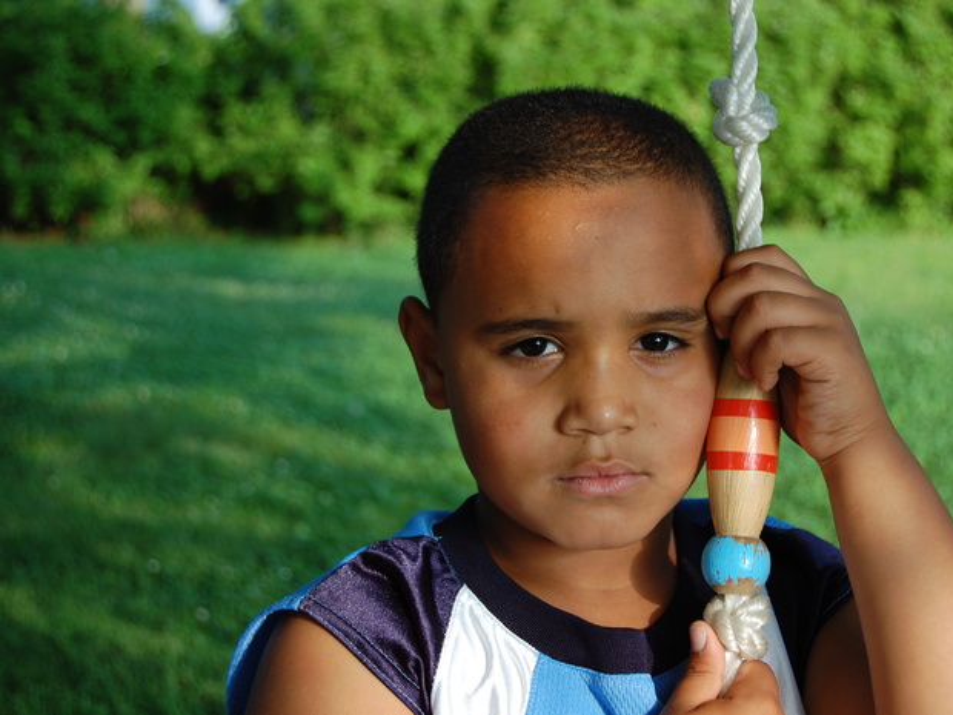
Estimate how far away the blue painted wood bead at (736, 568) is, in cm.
74.2
